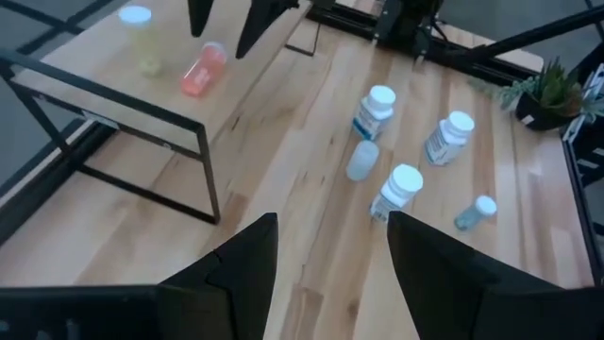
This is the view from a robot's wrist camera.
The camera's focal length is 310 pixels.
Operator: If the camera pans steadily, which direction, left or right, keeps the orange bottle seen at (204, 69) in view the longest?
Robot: Left
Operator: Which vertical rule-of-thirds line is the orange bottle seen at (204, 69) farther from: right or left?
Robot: Right
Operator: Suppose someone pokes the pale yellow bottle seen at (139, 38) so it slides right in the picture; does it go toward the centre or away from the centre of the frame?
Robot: Toward the centre
